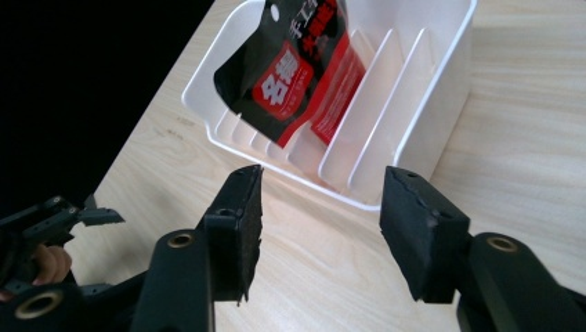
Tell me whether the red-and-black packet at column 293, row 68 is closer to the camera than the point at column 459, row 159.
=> Yes.
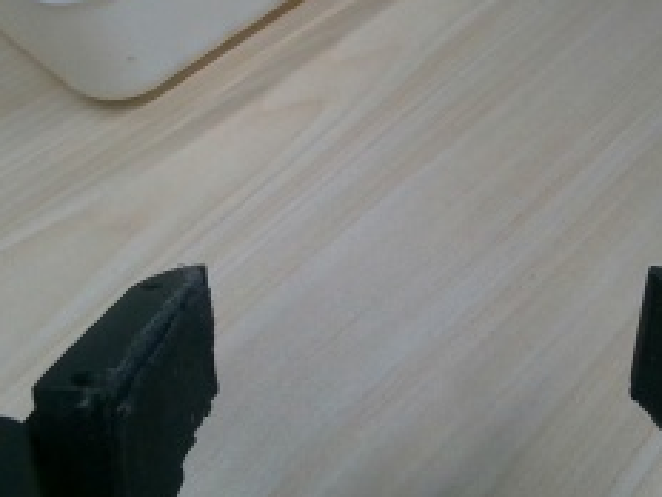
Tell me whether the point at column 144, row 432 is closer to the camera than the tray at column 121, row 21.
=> Yes.
